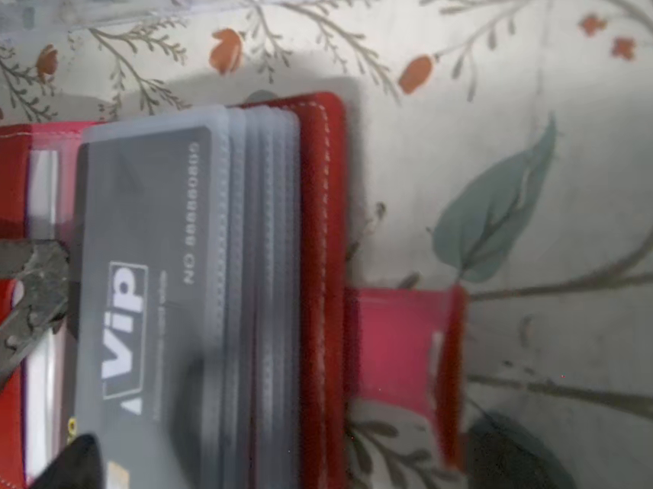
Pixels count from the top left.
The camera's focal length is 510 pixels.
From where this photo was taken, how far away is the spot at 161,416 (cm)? Approximately 10.3 cm.
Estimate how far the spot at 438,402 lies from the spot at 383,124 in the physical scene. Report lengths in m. Approximately 0.054 m.
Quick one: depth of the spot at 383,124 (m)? Approximately 0.111 m.
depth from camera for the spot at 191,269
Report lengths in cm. Approximately 9.8 cm.
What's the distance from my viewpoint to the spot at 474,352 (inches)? Approximately 4.1 in.
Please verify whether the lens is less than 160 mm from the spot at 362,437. Yes.
